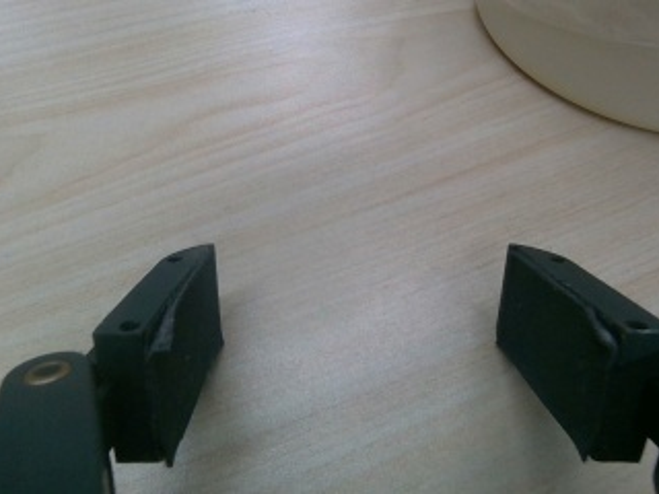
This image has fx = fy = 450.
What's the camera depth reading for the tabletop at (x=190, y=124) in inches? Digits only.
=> 5.6
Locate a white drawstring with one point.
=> Not visible
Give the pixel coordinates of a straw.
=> Straw not found
